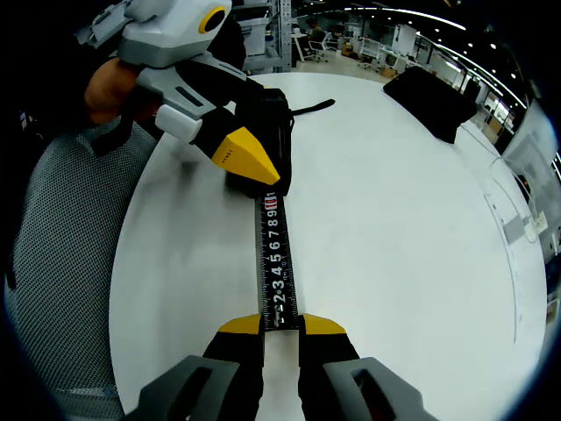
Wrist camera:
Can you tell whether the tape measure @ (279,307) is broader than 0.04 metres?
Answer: Nope
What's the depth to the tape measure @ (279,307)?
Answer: 10.8 centimetres
